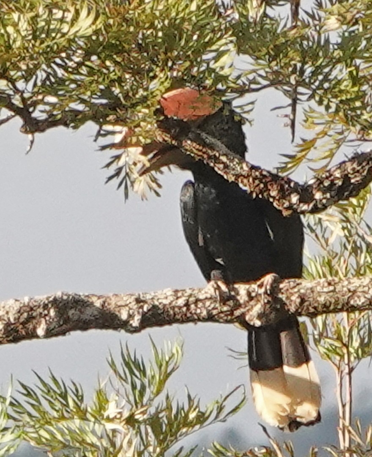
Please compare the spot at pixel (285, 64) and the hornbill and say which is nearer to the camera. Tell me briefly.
The spot at pixel (285, 64), I think.
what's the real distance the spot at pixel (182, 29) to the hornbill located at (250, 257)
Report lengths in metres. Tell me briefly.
About 0.90 m.
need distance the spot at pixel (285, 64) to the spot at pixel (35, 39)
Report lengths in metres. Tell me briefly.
Around 0.28 m.
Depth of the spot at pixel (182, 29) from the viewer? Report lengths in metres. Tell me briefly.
1.34 m from the camera.
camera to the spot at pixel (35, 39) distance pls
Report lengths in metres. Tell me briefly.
1.30 m, roughly.
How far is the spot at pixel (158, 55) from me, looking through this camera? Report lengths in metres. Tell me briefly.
1.36 m, roughly.
